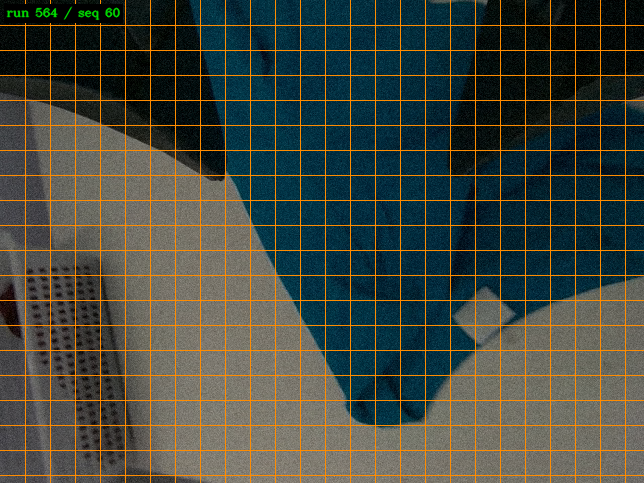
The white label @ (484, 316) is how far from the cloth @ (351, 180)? About 119 mm.
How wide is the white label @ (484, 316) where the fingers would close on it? About 28 mm.
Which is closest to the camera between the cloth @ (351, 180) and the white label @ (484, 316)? The white label.
